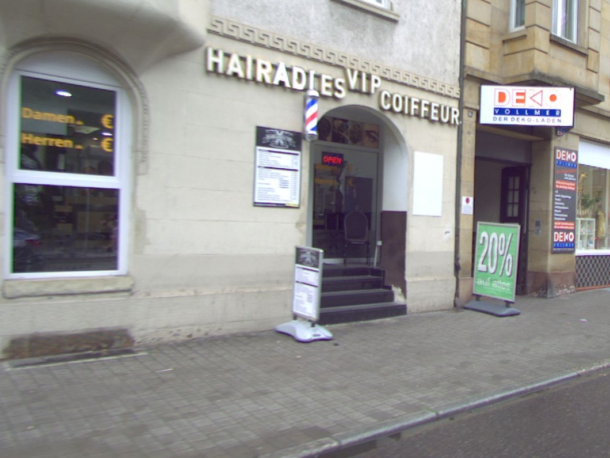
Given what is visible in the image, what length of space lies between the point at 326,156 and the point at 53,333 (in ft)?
22.2

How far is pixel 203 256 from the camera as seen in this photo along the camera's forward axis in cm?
725

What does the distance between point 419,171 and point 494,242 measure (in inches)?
74.6

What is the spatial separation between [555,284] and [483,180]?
2.91m

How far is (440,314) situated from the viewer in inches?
358

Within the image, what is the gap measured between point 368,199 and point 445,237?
2249 mm

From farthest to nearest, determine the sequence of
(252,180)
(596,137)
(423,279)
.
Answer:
(596,137) > (423,279) > (252,180)

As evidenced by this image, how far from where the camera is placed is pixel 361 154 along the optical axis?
11708mm

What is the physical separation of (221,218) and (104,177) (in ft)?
4.50

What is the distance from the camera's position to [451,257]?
9684mm

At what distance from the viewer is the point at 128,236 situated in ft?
22.9

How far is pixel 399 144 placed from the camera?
931 centimetres

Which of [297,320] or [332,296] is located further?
[332,296]

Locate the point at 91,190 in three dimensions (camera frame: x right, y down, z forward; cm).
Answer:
(-229, -40, 672)

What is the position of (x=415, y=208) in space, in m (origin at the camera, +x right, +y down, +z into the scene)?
(1.80, -0.32, 9.17)

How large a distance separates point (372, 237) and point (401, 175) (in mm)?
2314

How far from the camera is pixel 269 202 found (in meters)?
7.66

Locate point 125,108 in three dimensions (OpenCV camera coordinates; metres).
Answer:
(-2.01, -1.32, 6.93)

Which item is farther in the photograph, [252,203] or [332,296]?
[332,296]

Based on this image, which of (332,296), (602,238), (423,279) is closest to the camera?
(332,296)

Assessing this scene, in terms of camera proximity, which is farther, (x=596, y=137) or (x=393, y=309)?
(x=596, y=137)

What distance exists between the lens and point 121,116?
6921mm

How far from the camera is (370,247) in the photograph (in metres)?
9.99
